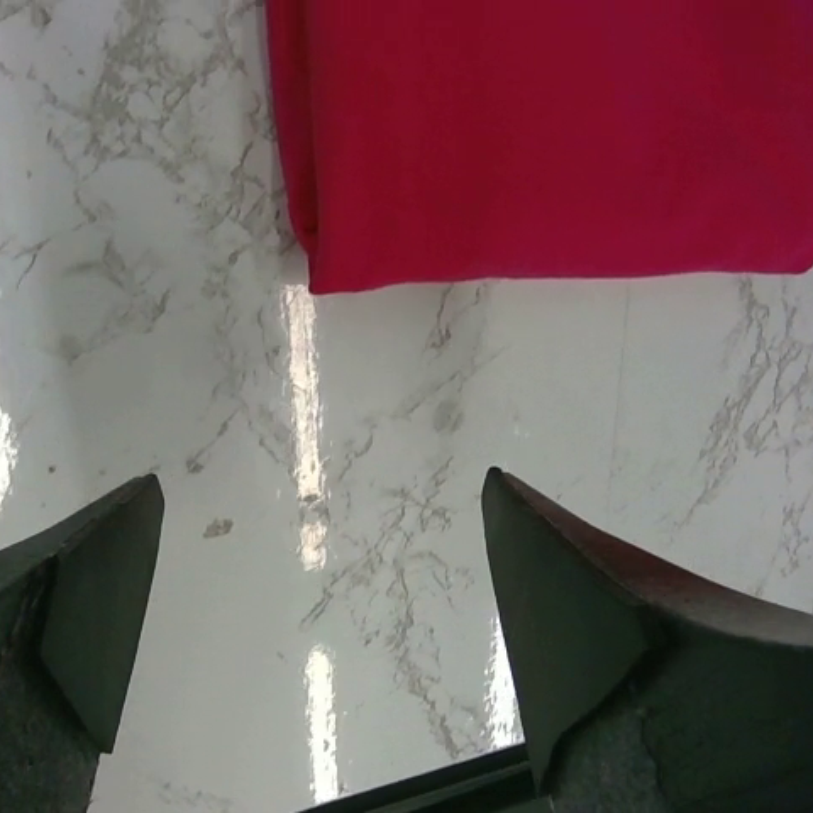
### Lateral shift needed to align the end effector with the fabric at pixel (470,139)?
4.5 centimeters to the right.

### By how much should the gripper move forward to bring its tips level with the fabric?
10.8 centimeters.

